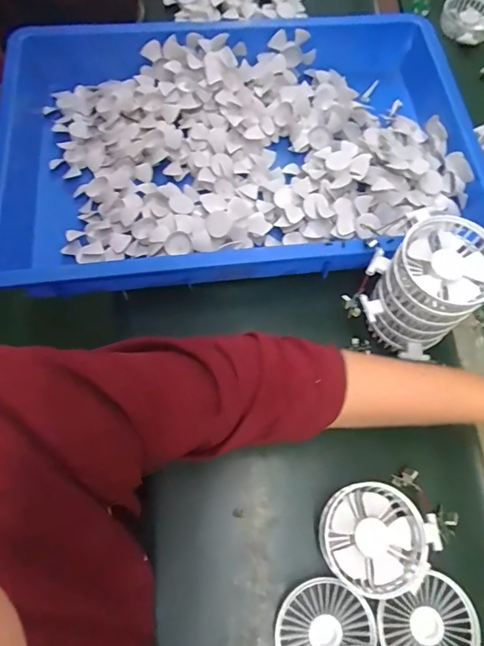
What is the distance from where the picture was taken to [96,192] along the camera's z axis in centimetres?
55.8

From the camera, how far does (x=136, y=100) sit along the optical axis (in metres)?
0.589

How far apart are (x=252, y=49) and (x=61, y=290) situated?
42.3 centimetres

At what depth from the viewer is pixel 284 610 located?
0.410m

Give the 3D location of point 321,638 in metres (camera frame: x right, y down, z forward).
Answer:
(0.071, 0.280, 0.406)

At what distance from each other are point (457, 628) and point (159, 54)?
2.422 feet

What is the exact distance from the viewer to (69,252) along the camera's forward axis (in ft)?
1.752

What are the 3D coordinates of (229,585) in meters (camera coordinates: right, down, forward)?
(-0.011, 0.243, 0.425)

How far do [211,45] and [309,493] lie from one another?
57.2cm

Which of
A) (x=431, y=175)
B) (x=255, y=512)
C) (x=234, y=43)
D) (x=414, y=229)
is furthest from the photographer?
(x=234, y=43)

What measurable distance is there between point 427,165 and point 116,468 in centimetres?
48.5

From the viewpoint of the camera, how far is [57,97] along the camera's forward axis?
2.044 feet

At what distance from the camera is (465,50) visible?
0.691 m

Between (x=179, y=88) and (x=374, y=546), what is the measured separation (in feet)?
1.906

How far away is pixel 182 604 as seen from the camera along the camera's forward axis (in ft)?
1.375

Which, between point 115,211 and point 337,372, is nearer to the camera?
point 337,372

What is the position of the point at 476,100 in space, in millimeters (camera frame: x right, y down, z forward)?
(381, -361, 697)

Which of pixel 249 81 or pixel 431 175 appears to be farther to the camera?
pixel 249 81

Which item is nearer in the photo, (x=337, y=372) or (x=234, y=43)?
(x=337, y=372)

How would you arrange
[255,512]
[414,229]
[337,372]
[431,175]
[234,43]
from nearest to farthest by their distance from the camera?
[337,372], [414,229], [255,512], [431,175], [234,43]

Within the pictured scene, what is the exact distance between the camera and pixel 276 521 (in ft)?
1.476

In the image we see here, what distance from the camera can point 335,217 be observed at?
52.3 cm

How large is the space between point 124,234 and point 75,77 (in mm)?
267
